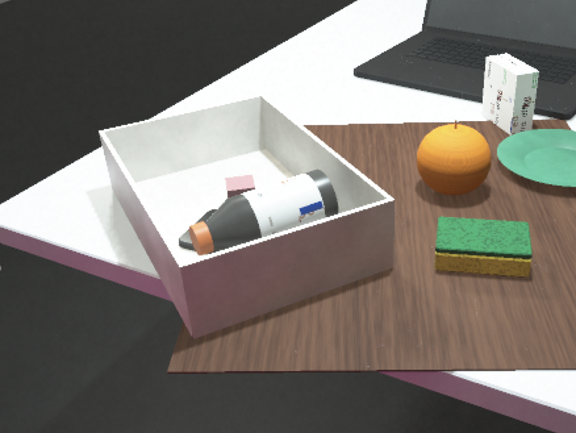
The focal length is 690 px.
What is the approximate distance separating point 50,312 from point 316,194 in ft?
4.074

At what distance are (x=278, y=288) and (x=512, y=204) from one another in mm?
294

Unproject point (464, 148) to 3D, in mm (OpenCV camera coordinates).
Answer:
(185, -72, 717)

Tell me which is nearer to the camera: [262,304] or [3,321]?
[262,304]

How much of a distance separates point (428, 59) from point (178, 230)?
572mm

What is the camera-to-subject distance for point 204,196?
79.2cm

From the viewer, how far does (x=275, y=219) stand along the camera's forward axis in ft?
2.128

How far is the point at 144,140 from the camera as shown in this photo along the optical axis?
2.662ft

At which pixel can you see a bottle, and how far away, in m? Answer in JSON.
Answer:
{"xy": [266, 212], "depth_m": 0.646}

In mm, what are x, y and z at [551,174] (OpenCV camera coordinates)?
(303, -48, 780)

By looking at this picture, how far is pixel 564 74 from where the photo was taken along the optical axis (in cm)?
101.7

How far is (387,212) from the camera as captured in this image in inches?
24.48

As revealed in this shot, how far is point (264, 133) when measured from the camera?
2.867 ft

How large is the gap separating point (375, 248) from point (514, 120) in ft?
1.145

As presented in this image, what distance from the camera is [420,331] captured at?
57.9 centimetres

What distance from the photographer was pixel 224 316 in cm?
59.5

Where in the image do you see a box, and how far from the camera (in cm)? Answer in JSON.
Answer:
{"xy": [509, 94], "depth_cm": 86.2}

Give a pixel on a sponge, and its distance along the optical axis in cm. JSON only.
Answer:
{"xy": [483, 246], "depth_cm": 62.9}

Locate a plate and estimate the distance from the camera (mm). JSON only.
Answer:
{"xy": [563, 157], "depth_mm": 814}
